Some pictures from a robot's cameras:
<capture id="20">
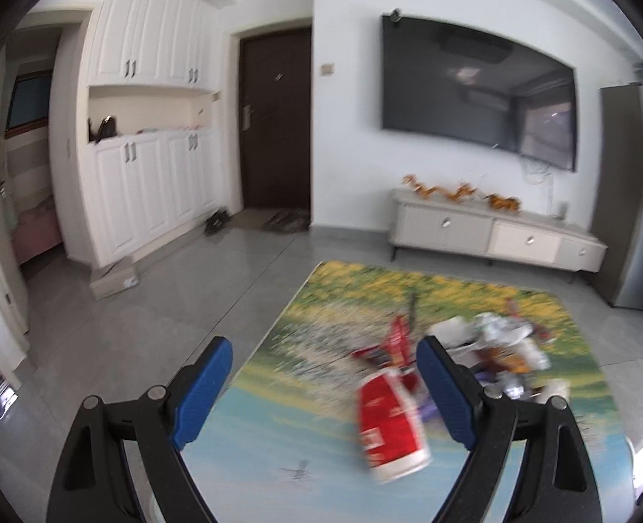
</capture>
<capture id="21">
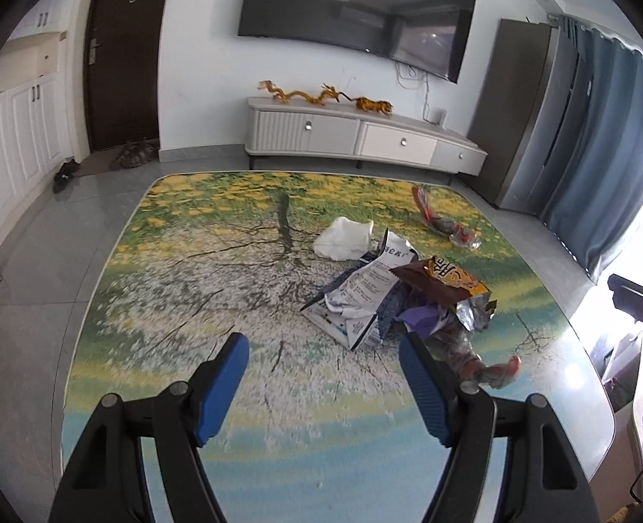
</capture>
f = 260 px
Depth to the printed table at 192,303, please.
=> 0.20 meters
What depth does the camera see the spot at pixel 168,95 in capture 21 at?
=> 1.15 meters
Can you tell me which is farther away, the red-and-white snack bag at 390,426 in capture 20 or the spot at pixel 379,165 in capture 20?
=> The spot at pixel 379,165 in capture 20
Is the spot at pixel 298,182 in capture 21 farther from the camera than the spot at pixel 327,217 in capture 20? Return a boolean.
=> False
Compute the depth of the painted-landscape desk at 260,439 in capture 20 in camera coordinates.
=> 0.22 meters
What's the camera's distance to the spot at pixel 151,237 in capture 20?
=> 1.71 meters
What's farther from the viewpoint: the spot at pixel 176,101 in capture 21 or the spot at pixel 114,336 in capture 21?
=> The spot at pixel 176,101 in capture 21
